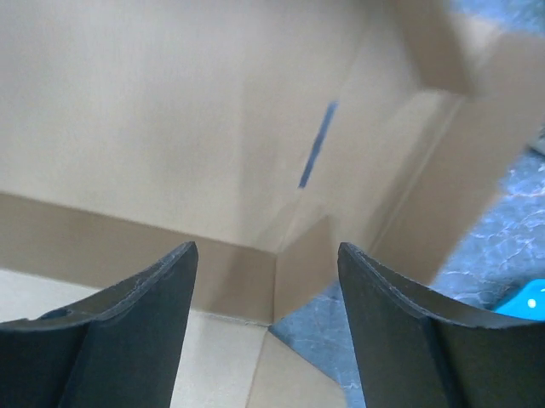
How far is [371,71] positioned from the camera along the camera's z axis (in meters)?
0.186

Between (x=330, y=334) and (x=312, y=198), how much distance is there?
0.113 metres

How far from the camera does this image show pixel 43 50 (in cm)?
18.1

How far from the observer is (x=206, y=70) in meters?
0.188

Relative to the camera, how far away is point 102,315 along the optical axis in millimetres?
73

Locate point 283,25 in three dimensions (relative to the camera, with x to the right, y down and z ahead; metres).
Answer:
(0.007, -0.096, 0.177)

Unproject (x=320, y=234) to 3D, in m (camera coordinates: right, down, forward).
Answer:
(0.035, 0.021, 0.235)

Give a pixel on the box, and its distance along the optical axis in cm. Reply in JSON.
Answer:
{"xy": [170, 110], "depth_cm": 19.9}

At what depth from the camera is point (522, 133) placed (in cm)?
13.9

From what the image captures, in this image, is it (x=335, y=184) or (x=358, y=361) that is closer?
(x=358, y=361)

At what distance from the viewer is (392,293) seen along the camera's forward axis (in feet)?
0.290

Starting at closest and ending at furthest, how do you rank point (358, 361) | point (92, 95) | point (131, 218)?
point (358, 361), point (92, 95), point (131, 218)

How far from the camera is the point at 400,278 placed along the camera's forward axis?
0.332 feet

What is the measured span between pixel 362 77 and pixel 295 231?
0.112 m

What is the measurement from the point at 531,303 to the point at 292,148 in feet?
0.860

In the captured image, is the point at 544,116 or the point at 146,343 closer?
the point at 146,343

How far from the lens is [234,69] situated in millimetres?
188

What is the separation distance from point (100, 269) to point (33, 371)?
17.0cm
